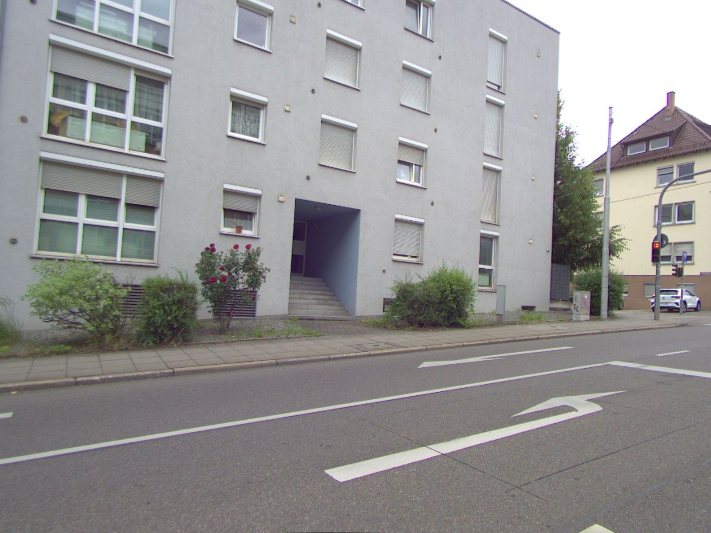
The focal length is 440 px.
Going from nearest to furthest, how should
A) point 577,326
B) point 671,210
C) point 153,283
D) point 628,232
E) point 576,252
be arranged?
point 153,283
point 577,326
point 576,252
point 671,210
point 628,232

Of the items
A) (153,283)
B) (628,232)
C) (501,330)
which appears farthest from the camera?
(628,232)

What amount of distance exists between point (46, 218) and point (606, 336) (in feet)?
48.9

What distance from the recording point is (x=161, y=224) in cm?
1149

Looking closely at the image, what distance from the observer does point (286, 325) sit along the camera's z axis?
38.1 ft

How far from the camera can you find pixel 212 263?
11294 mm

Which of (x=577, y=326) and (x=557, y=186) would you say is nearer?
(x=577, y=326)

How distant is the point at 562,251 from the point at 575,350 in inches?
548

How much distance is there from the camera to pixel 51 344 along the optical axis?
26.1 ft

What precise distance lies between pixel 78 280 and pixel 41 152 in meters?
3.89

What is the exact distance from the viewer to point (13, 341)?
27.5 feet

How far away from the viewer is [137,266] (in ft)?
36.6

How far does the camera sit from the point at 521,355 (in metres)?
9.00

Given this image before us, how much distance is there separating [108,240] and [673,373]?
40.2ft

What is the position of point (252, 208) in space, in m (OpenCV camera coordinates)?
(-3.11, -1.67, 13.05)

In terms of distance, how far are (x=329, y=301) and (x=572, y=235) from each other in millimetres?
13412

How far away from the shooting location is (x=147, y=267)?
11291 millimetres

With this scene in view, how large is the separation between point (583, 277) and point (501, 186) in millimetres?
5083

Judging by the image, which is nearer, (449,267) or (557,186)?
(449,267)

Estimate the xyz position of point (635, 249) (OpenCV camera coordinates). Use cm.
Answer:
(2239, -131, 3623)

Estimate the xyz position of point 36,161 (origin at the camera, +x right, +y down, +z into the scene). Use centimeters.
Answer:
(-760, -241, 1007)

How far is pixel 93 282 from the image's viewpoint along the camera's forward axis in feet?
27.9

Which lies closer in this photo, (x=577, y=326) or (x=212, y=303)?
(x=212, y=303)
